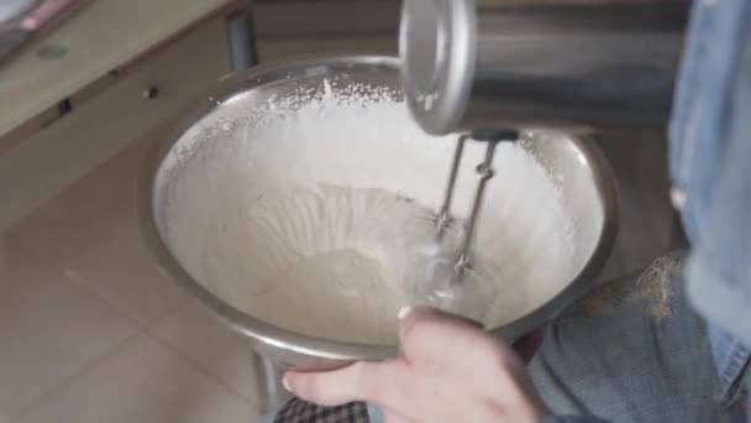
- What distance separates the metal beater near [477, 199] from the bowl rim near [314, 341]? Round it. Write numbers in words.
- Thirteen centimetres.
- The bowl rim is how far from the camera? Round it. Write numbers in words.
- Seventy-one centimetres.
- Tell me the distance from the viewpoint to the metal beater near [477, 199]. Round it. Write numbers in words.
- Seventy-seven centimetres.
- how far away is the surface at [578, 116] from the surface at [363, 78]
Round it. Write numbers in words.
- Thirty centimetres.
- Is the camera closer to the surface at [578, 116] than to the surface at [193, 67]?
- Yes.
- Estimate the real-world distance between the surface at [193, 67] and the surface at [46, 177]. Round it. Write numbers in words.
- Fourteen centimetres.
